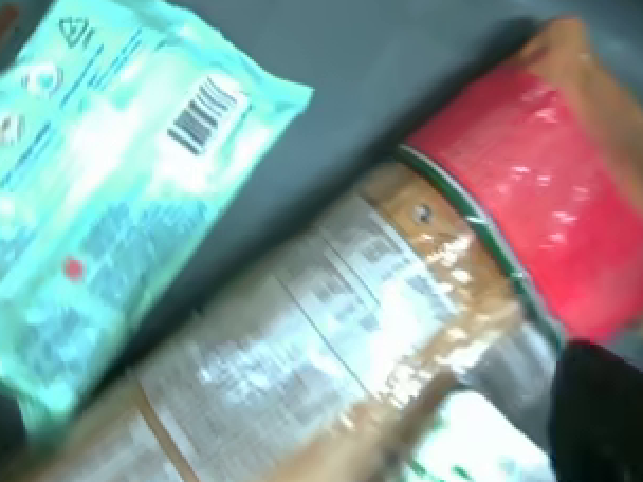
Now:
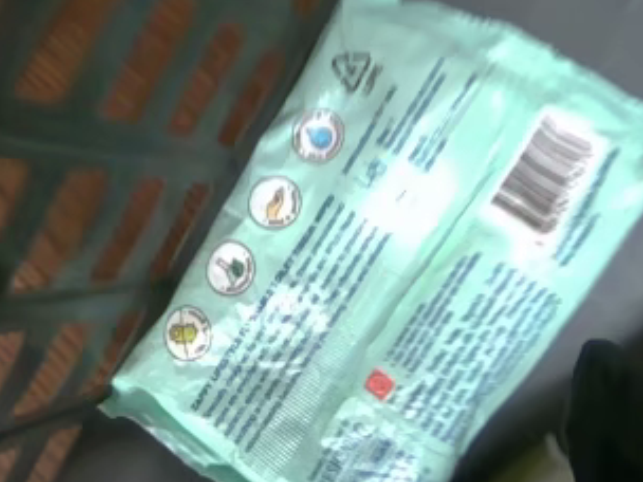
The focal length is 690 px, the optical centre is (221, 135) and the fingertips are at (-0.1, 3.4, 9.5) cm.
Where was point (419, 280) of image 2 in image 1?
[109, 189]
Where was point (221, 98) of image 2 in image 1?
out of view
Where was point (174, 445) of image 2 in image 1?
out of view
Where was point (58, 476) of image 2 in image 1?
out of view
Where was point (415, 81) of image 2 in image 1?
[119, 43]
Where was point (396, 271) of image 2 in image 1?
[92, 182]
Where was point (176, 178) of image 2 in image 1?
out of view
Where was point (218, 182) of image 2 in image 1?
out of view
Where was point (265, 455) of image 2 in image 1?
out of view
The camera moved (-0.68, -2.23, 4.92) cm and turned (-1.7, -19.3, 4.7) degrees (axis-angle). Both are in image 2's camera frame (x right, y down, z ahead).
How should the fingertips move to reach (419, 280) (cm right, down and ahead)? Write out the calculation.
Match in image 1: (109, 189)
Lens distortion: small
With the camera's turn undone = (109, 189) rotated by (1.7, 19.3, -4.7) degrees = (347, 168)
Parallax in y = 168 − 280 = -112 px
Pixels from centre = 168 − 135 = 33 px
Depth = (focal length × move down − pixels from centre × move ahead) / parallax = (690 × (-2.23) − 33 × 4.92) / (-112) = (-1538.7 − 162.36) / (-112) = -1701.06 / (-112) = 15.2 cm
Right of the camera = (x − centre x) × depth / focal length = (419 − 221) × 15.2 / 690 = 4.4 cm
Down from the camera = (y − centre y) × depth / focal length = (280 − 135) × 15.2 / 690 = 3.2 cm
From the fingertips = (right, down, depth) − fingertips = (4.4, 3.2, 15.2) − (-0.1, 3.4, 9.5) = (4.5, -0.2, 5.7) cm
If I closed now, would that point be between the fingertips? no
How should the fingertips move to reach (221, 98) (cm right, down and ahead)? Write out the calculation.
Match in image 1: out of view, so can't triangulate
Depth ≈ 15.1 cm
Right of the camera = (x − centre x) × depth / focal length = (221 − 221) × 15.1 / 690 = 0.0 cm
Down from the camera = (y − centre y) × depth / focal length = (98 − 135) × 15.1 / 690 = -0.8 cm
From the fingertips = (right, down, depth) − fingertips = (0.0, -0.8, 15.1) − (-0.1, 3.4, 9.5) = (0.1, -4.2, 5.6) cm
If I closed now, would that point be between the fingertips? no
